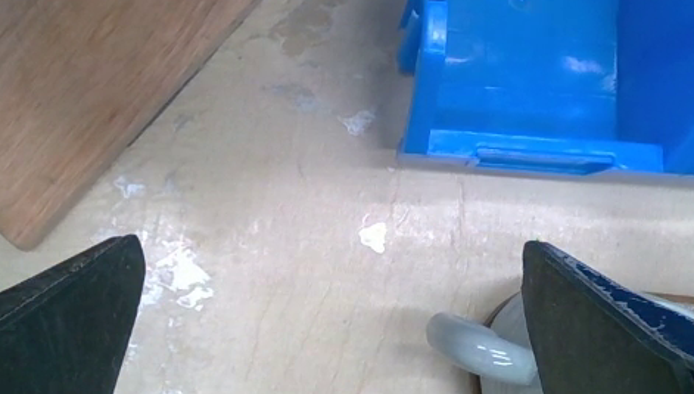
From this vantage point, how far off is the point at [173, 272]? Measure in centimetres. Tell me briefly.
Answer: It's 37 centimeters away.
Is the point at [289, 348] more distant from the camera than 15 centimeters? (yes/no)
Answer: yes
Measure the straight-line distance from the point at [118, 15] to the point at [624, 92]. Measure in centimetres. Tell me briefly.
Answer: They're about 31 centimeters apart.
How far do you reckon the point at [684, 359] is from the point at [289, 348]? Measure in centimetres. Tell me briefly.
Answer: ~31 centimeters
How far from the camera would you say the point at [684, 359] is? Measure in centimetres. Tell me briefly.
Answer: Around 8 centimeters.
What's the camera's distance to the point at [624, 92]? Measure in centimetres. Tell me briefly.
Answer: It's 38 centimeters away.
